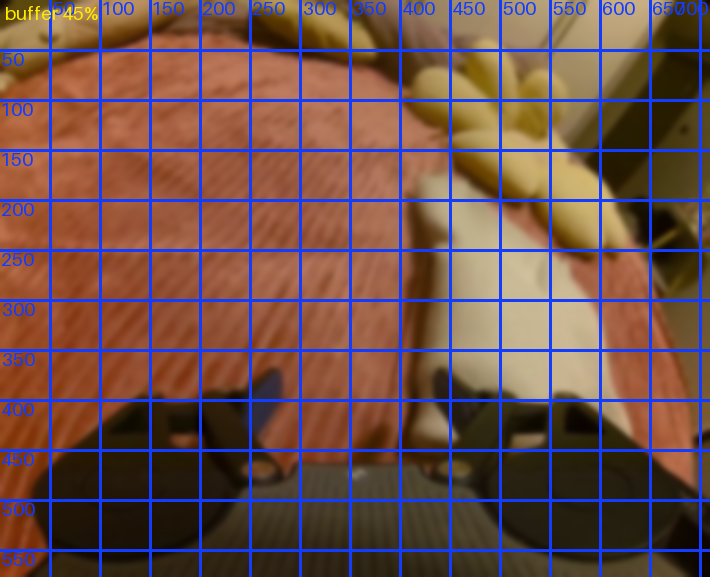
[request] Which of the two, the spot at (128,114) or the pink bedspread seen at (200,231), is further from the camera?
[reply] The spot at (128,114).
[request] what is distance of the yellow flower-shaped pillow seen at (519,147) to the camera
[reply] 45 cm from the camera.
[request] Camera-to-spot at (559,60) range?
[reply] It's about 132 cm away.
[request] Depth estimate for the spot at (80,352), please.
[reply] It's 14 cm away.
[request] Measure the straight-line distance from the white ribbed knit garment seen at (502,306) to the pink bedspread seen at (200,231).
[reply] Looks like 24 cm.
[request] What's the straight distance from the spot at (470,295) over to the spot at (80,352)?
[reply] It comes to 26 cm.
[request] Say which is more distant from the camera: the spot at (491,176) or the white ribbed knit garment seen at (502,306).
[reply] The spot at (491,176) is deeper.
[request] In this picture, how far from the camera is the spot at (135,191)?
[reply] Roughly 23 cm from the viewpoint.
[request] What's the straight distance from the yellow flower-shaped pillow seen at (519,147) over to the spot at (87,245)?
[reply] About 57 cm.
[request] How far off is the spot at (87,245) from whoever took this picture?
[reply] That's 18 cm.
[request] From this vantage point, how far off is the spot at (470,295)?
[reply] I'd say 22 cm.
